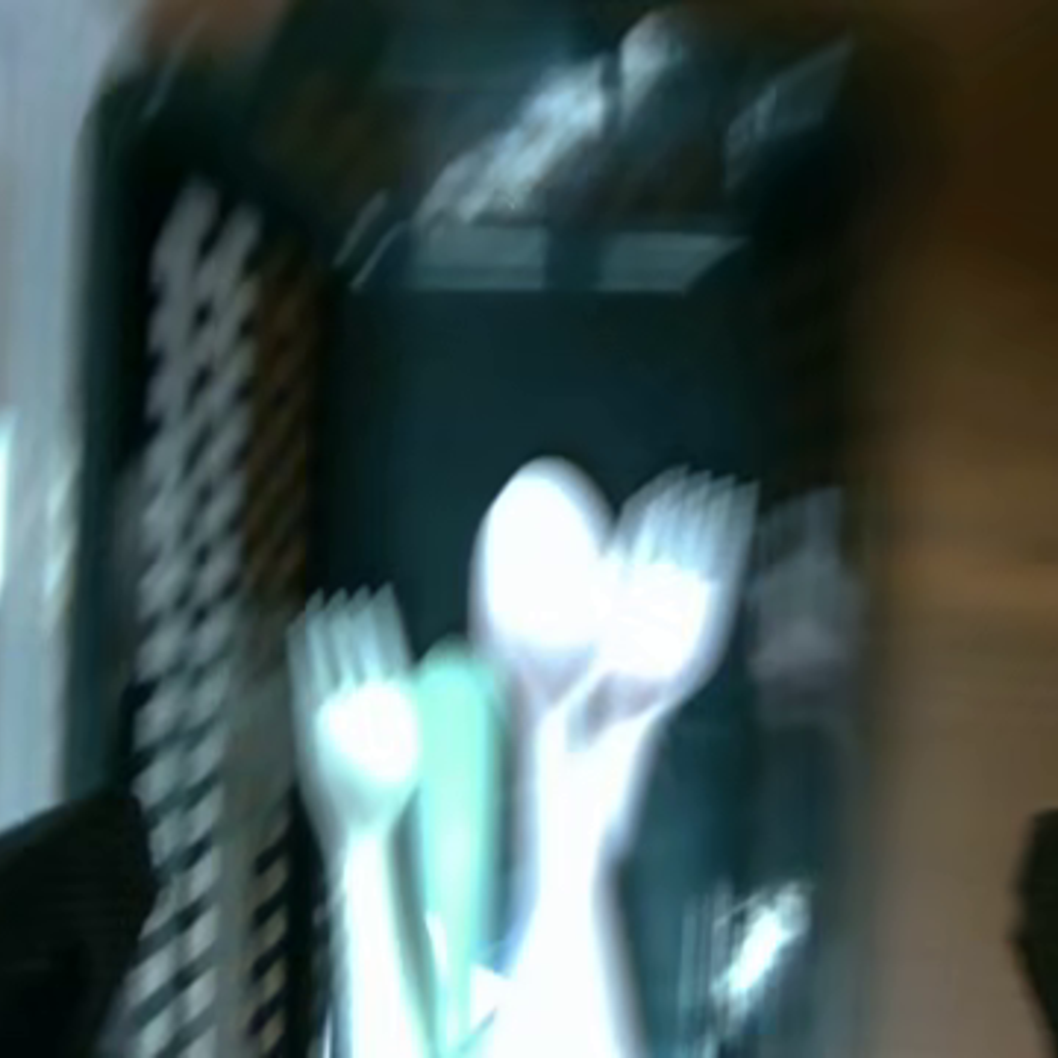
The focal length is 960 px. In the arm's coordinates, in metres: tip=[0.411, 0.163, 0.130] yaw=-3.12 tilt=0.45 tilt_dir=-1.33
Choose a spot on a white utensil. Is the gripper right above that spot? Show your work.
White utensil: at (348, 656)
Where the gripper would land: (640, 679)
Offset right in the picture ~ -0.072 m
Offset up in the picture ~ 0.004 m
Picture right, in the arm's axes = (cos(yaw), sin(yaw)) = (cos(-3.12), sin(-3.12)) = (-1.000, -0.022)
Picture up, in the arm's axes = (-sin(yaw), cos(yaw)) = (0.022, -1.000)
Move = offset right * picture right + offset up * picture up = -0.072 * (-1.000, -0.022) + 0.004 * (0.022, -1.000) = (0.072, -0.002) m
Target = tip + move = (0.411, 0.163) + (0.072, -0.002) = (0.483, 0.161) m
Length of the move = sqrt(0.072**2 + (-0.002)**2) = 0.072 m
Lined up (within 0.02 m)? 0.072 >= 0.02, so no
